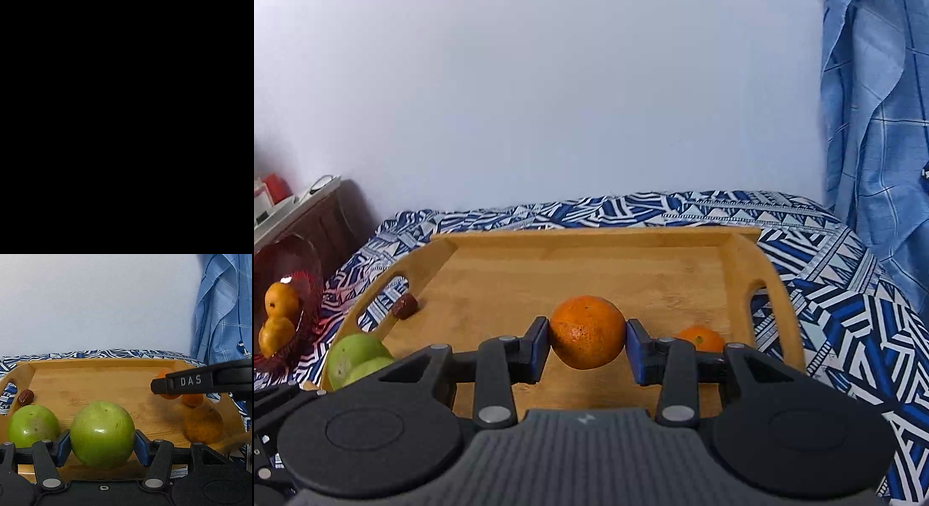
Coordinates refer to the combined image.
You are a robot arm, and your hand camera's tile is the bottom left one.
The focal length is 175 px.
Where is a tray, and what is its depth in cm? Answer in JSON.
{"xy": [81, 388], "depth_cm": 28.8}
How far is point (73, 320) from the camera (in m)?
0.483
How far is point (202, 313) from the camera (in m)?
0.521
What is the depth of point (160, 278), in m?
0.460
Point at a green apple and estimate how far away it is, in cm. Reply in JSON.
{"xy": [102, 433], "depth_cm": 11.4}
